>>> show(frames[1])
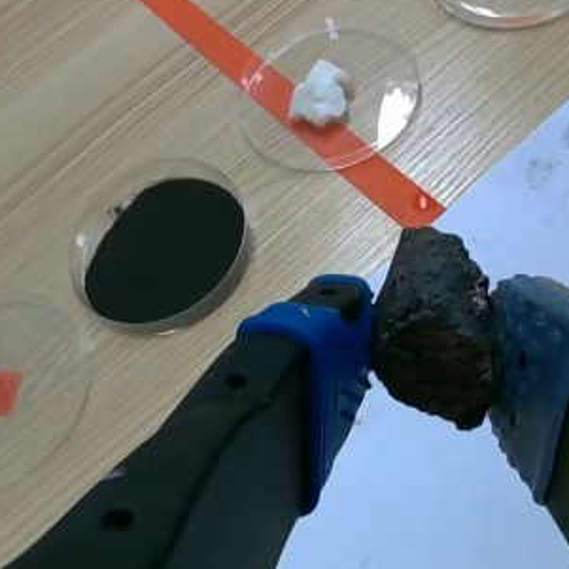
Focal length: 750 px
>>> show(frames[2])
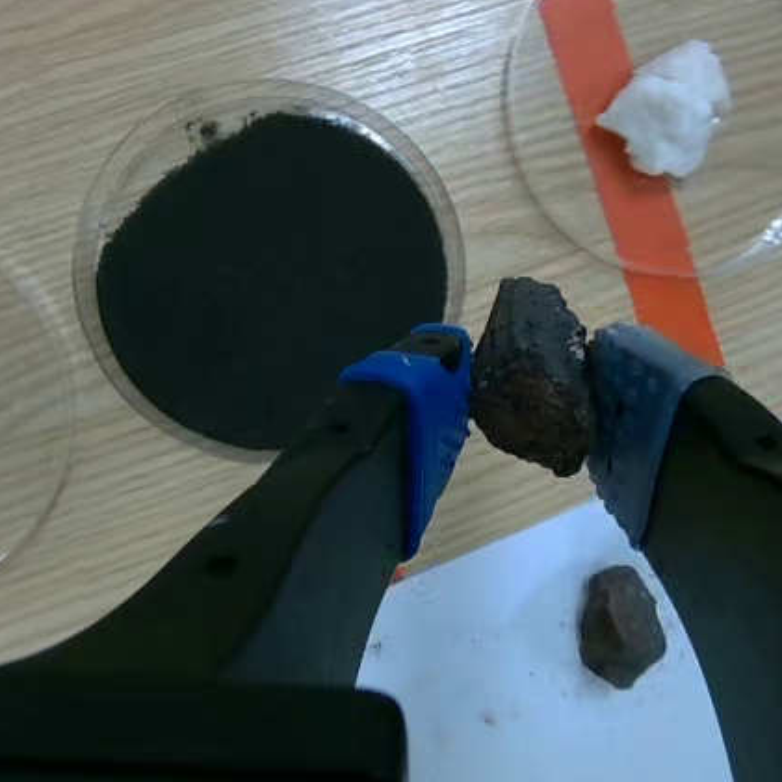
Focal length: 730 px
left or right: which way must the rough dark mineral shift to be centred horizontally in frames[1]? left
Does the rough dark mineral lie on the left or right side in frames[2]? right
